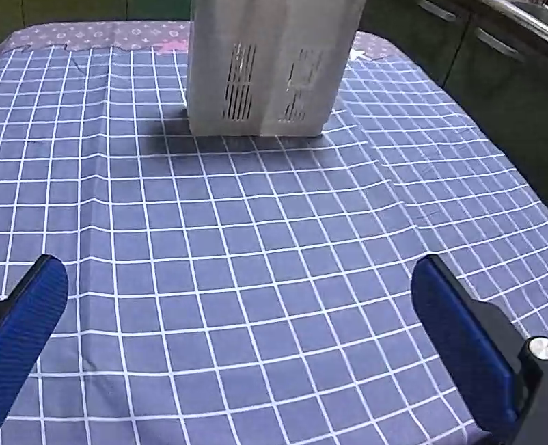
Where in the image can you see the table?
(173, 243)

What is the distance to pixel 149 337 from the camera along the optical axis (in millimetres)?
241

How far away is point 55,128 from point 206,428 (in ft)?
0.962

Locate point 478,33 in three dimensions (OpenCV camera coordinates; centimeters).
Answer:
(47.5, -40.0, 80.0)

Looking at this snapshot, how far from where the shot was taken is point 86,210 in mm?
293

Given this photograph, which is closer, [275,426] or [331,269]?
[275,426]

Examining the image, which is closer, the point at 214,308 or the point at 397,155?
the point at 214,308

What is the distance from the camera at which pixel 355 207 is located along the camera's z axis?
35.4 cm

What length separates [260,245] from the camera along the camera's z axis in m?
0.307

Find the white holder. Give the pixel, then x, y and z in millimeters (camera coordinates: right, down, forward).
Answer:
(277, 52), at (4, -139, 325)

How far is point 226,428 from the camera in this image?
8.39 inches

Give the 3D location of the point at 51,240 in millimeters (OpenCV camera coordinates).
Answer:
(-155, 18, 268)

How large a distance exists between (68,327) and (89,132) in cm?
19.6

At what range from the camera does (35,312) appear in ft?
0.303

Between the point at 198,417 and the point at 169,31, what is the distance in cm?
49.3

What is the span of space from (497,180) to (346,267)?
0.239 m

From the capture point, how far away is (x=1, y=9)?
126.7cm

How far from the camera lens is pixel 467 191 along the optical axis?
15.75 inches

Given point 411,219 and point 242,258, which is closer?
point 242,258
